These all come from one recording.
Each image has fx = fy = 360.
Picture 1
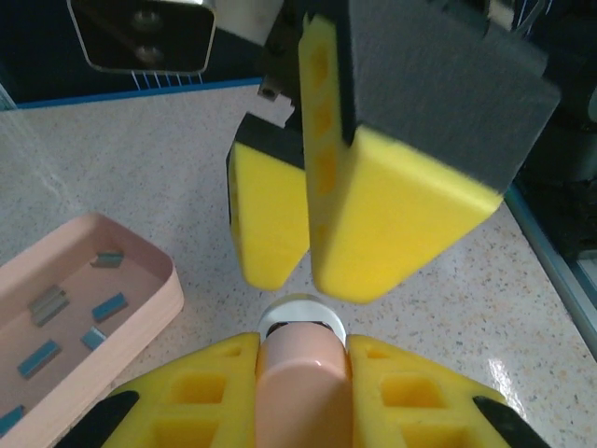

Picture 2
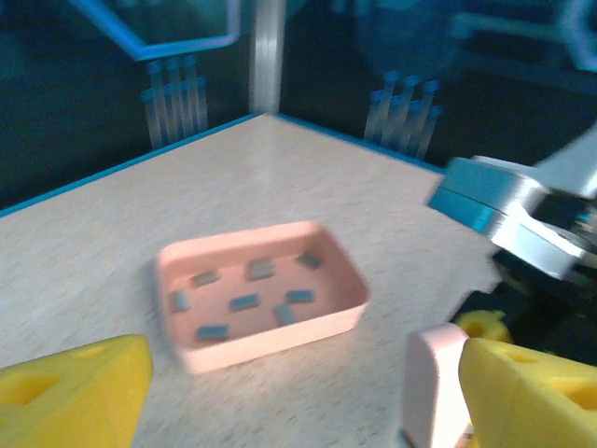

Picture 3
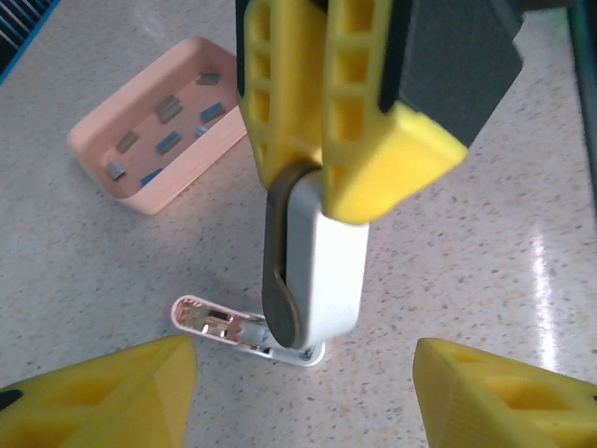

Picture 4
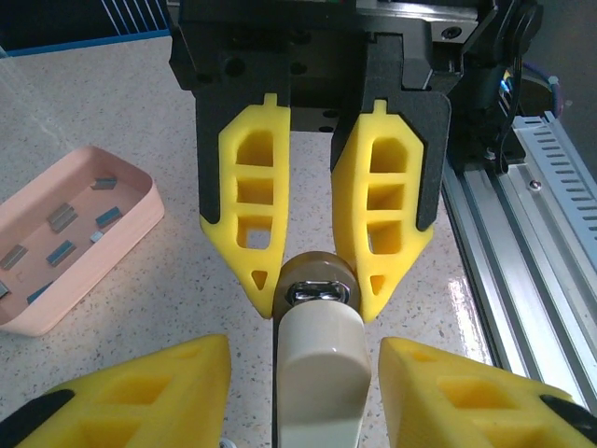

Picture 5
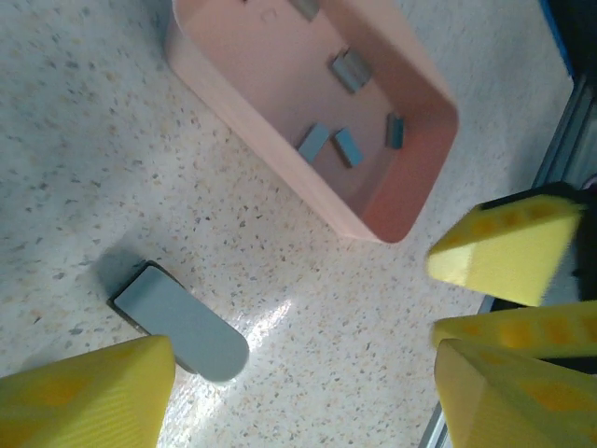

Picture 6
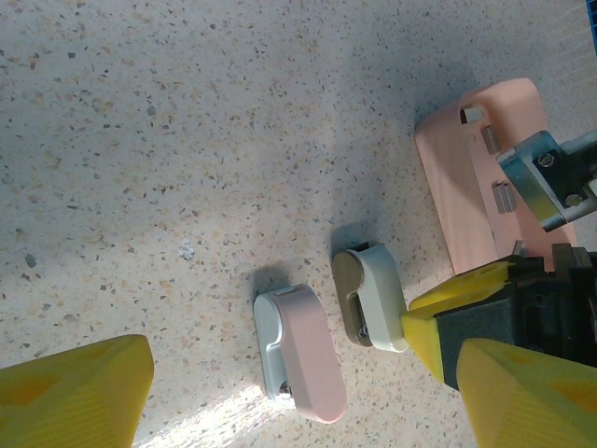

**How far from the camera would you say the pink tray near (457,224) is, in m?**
0.275 metres

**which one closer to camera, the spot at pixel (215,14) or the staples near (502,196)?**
the spot at pixel (215,14)

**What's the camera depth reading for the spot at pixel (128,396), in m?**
0.083 metres

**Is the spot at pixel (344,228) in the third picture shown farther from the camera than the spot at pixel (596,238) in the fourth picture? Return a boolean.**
false

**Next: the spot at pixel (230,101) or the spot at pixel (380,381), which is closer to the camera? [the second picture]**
the spot at pixel (380,381)

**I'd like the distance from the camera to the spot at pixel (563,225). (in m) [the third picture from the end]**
0.315 metres

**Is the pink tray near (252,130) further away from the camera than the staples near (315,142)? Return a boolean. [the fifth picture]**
false

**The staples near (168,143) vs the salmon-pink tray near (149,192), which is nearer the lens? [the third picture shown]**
the salmon-pink tray

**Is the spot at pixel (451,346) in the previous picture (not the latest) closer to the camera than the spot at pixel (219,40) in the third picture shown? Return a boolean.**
true

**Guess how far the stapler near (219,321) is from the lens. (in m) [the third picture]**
0.254 metres

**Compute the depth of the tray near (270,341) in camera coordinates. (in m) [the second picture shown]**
0.300 metres

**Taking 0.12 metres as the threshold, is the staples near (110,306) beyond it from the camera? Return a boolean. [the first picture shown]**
true

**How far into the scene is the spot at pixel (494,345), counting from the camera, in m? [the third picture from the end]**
0.277 metres

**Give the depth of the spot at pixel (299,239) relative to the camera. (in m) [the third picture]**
0.111 metres

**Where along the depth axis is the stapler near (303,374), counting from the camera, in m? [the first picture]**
0.071 metres

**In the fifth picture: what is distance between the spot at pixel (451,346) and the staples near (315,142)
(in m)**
0.175 metres

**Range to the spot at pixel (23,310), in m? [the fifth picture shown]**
0.154 metres

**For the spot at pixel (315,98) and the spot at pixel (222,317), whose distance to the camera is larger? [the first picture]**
the spot at pixel (222,317)

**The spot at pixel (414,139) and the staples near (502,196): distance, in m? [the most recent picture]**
0.119 metres

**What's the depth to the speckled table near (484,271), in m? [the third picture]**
0.263 metres

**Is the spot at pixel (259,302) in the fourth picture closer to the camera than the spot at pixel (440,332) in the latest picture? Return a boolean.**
true

